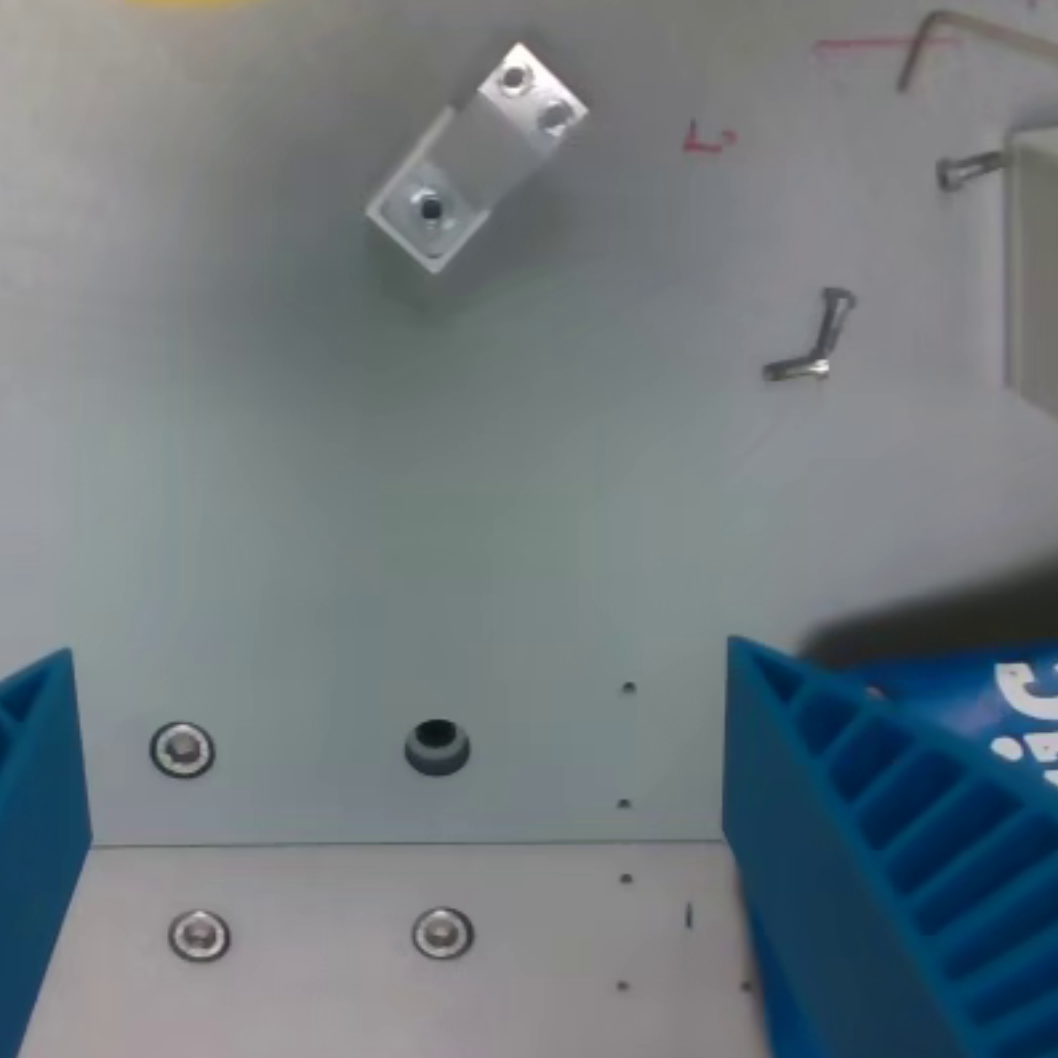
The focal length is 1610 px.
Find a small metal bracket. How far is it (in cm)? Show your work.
Pixel: (483, 145)
Edge pixels: (395, 239), (553, 76)
Apparent size = √((553 - 395)² + (239 - 76)²) = 227 px
True size ≈ 5.1 cm
Distance = focal length × true size / apparent size = 1610 × 5.1 / 227 = 36.2 cm
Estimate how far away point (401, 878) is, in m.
0.450
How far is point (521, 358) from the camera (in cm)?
39.6
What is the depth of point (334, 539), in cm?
41.4
